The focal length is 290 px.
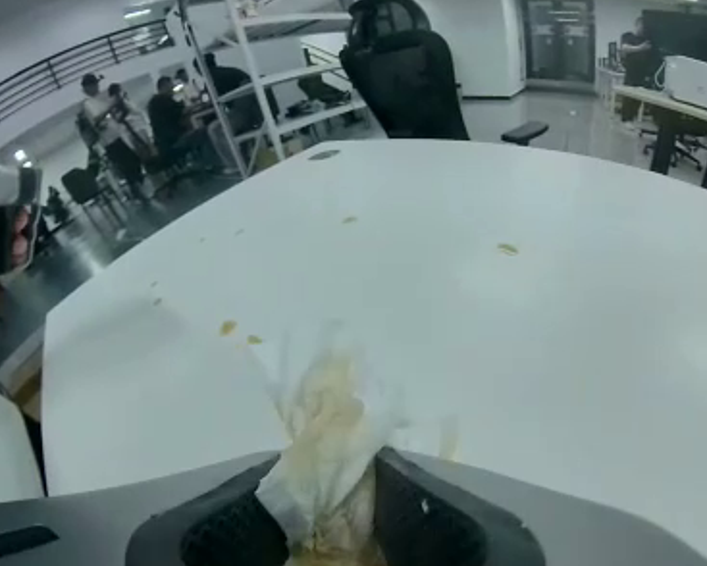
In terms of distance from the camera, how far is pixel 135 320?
22.7cm

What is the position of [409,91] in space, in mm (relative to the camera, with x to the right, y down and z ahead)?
(175, -594, 824)

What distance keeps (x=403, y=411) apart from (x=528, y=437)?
0.182ft

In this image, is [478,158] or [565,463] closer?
[565,463]

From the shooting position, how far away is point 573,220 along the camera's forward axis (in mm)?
213

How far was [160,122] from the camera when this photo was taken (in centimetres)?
267.0

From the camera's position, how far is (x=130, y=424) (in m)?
0.139

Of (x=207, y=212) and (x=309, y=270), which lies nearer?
(x=309, y=270)

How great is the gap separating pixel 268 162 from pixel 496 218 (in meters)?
2.310

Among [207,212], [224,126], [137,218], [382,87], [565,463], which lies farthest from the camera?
[137,218]

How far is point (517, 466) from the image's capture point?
94 mm

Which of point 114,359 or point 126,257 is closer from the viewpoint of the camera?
point 114,359

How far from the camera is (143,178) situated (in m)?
2.950

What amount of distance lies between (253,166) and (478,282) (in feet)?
8.423

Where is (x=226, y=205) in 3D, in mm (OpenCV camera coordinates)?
(-190, -120, 413)

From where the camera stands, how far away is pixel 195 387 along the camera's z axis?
15.5 centimetres

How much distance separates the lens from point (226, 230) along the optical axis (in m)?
0.334

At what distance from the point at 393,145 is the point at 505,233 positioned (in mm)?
320

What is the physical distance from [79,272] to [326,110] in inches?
98.91

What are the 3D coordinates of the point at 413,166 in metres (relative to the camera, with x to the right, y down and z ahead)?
(0.078, -0.152, 0.368)

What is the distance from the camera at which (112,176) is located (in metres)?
2.788

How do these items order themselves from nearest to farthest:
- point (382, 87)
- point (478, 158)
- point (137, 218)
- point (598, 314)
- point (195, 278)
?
point (598, 314) → point (195, 278) → point (478, 158) → point (382, 87) → point (137, 218)

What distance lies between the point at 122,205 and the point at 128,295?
396.1cm
